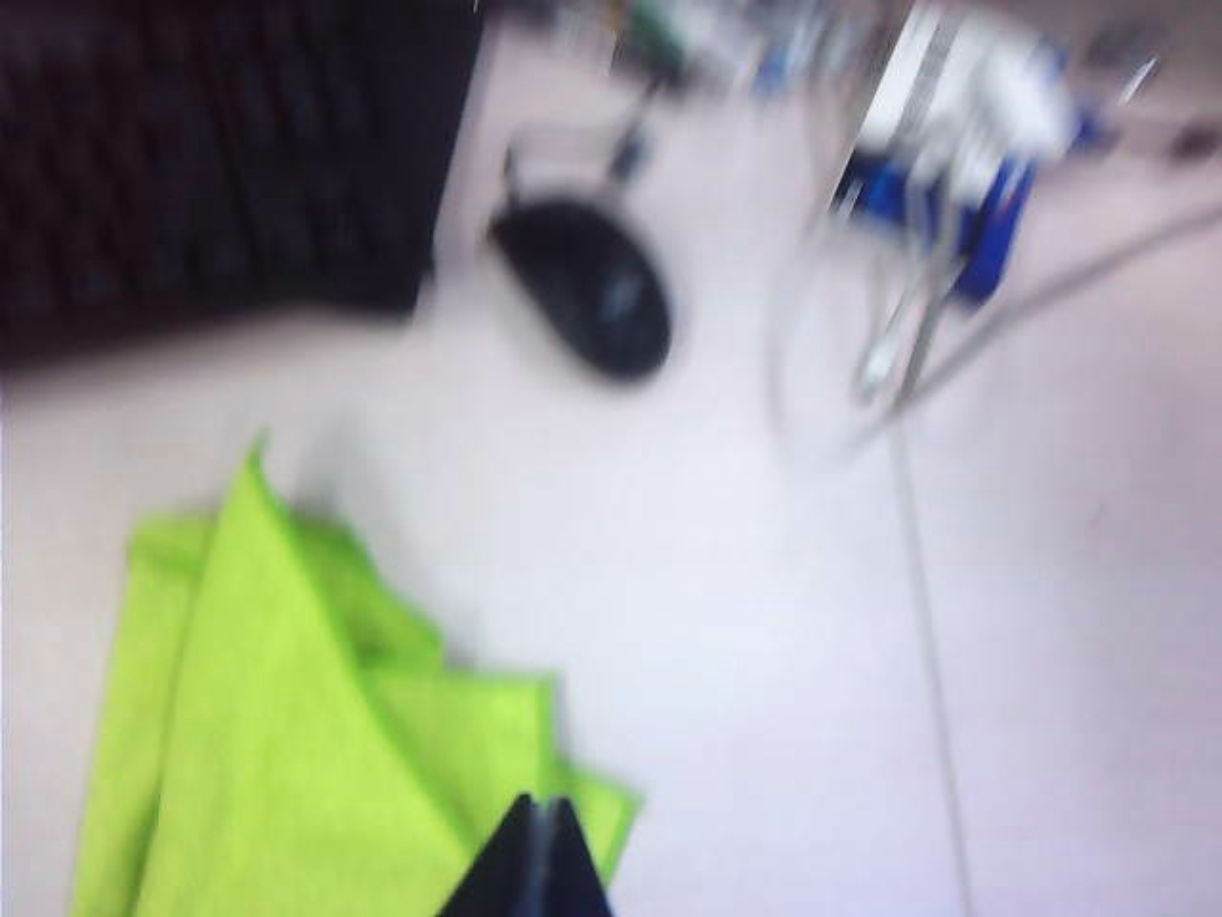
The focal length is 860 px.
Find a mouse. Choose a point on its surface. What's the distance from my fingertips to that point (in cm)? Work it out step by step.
Where the fingertips would meet: at (542, 808), depth: about 9.5 cm
Mouse: at (596, 287), depth: about 38.9 cm
Ahead = object depth - fingertip depth = 38.9 - 9.5 = 29.4 cm
Right of the fingertips: about -0.4 cm
Down from the fingertips: about -11.6 cm
Straight-line distance = sqrt(ahead^2 + right^2 + down^2) = sqrt(29.4^2 + (-0.4)^2 + (-11.6)^2) = 31.6 cm
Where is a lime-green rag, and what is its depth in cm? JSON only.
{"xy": [294, 759], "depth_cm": 29.7}
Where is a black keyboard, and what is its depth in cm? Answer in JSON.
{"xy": [210, 157], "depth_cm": 36.1}
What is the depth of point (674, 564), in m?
0.377
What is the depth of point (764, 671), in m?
0.366
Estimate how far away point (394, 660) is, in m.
0.319
